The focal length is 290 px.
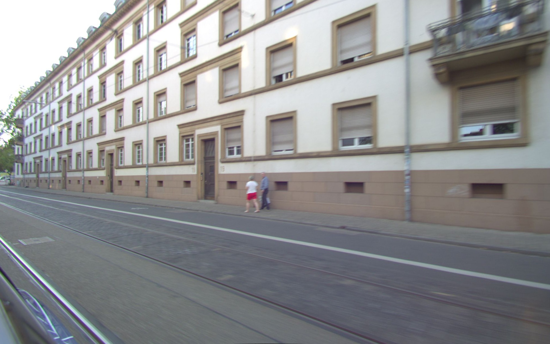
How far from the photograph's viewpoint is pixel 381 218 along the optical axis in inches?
387

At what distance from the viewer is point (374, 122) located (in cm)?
1017

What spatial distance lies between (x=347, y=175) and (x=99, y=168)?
1019 inches

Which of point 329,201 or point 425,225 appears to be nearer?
point 425,225

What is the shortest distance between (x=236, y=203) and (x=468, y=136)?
1022cm

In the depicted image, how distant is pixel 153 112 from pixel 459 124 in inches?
742

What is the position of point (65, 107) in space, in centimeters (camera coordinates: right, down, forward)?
(-2526, -755, 3523)

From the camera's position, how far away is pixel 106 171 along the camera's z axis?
2629 centimetres

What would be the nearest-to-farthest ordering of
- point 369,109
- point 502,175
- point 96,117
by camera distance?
1. point 502,175
2. point 369,109
3. point 96,117

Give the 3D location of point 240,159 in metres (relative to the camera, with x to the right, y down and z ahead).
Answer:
(-1.55, -0.58, 14.54)

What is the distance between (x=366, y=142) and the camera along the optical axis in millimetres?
10940

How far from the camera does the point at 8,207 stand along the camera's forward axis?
15.5 m

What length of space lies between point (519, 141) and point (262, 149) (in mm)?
9259

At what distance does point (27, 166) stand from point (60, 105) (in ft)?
75.8

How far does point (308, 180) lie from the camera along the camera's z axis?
12.0 m

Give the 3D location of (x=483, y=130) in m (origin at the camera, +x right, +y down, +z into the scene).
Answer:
(6.27, -1.15, 8.43)

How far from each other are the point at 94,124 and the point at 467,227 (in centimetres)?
3144

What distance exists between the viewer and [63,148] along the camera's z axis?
117 ft

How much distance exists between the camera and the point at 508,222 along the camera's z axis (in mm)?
7736

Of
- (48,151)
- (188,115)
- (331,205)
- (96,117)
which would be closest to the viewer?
(331,205)

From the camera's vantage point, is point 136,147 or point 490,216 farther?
point 136,147

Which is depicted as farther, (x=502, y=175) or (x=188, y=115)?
(x=188, y=115)

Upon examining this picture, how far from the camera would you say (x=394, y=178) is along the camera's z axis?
9706 mm
